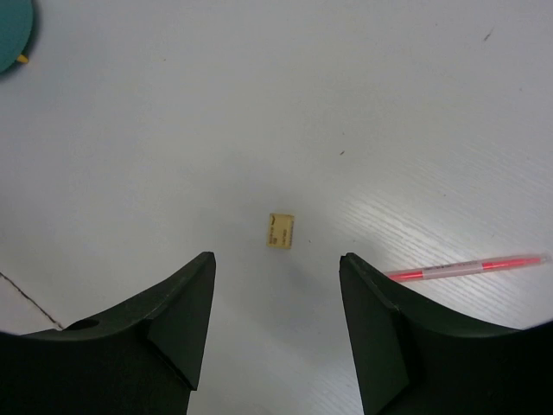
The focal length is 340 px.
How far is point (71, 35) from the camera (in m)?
0.424
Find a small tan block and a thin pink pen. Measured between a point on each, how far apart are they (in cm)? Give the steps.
Small tan block: at (279, 230), depth ≈ 32.2 cm
Thin pink pen: at (467, 267), depth ≈ 28.7 cm
Offset across the image ≈ 16.3 cm
Depth offset = 32.2 - 28.7 = 3.5 cm
Distance = sqrt(offset across the image^2 + depth offset^2) = sqrt(16.3^2 + 3.5^2) = 16.7 cm
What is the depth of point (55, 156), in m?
0.413
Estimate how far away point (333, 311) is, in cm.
31.4
